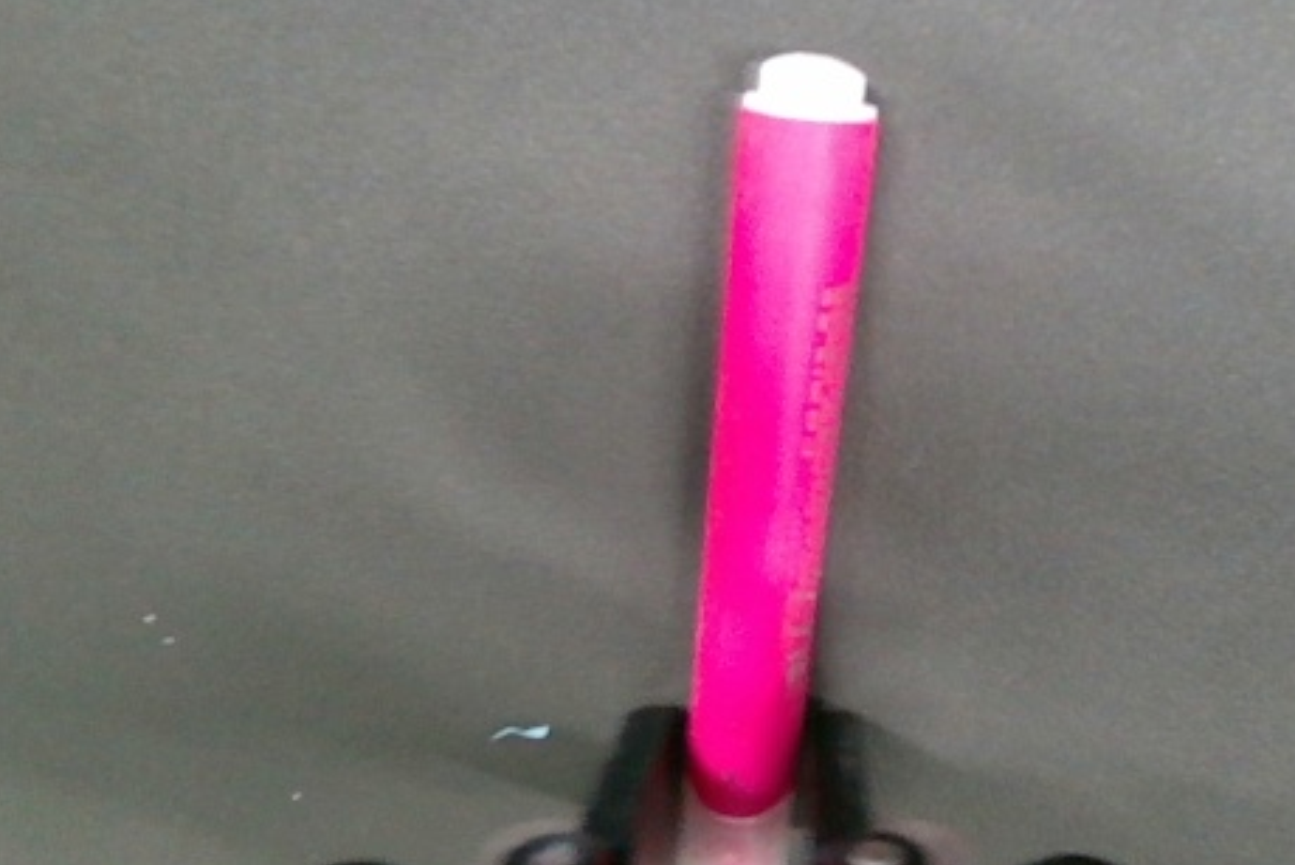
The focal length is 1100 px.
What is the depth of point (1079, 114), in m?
0.130
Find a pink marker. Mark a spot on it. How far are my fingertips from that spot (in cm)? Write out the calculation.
Where the fingertips would meet: pixel (739, 825), depth ≈ 16.4 cm
Pink marker: pixel (809, 125), depth ≈ 12.0 cm
Forward = object depth - fingertip depth = 12.0 - 16.4 = -4.4 cm
Right of the fingertips ≈ 1.0 cm
Down from the fingertips ≈ -9.4 cm
Straight-line distance = sqrt(forward^2 + right^2 + down^2) = sqrt((-4.4)^2 + 1.0^2 + (-9.4)^2) = 10.4 cm
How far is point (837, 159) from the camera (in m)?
0.122
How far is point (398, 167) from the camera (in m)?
0.138
